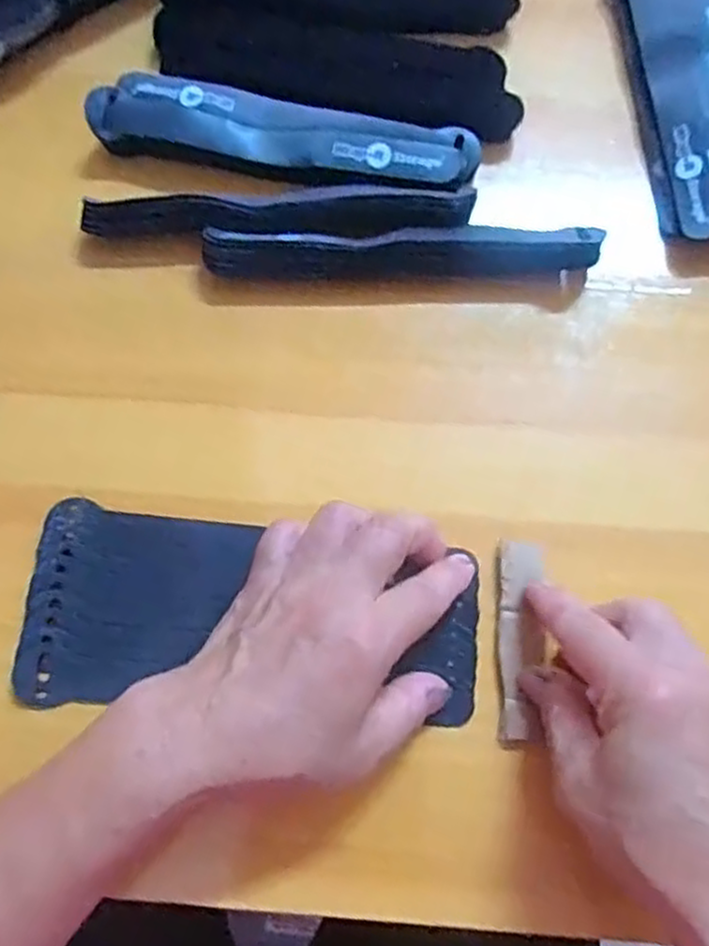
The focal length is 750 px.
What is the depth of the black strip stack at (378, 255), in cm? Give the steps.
Edge pixels: (201, 255), (600, 250)
Actual size ≈ 20.7 cm
Size in pixels = √((600 − 201)² + (255 − 250)²) = 399 px
Depth = focal length × actual size ÷ size in pixels = 750 × 20.7 ÷ 399 = 38.9 cm
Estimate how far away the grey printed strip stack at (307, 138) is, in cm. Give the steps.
Edge pixels: (84, 106), (478, 166)
Actual size ≈ 21.1 cm
Size in pixels = √((478 − 84)² + (166 − 106)²) = 399 px
Depth = focal length × actual size ÷ size in pixels = 750 × 21.1 ÷ 399 = 39.7 cm
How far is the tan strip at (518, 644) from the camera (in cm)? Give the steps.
Edge pixels: (521, 542), (521, 746)
Actual size ≈ 9.0 cm
Size in pixels = 746 − 542 = 204 px
Depth = focal length × actual size ÷ size in pixels = 750 × 9.0 ÷ 204 = 33.1 cm
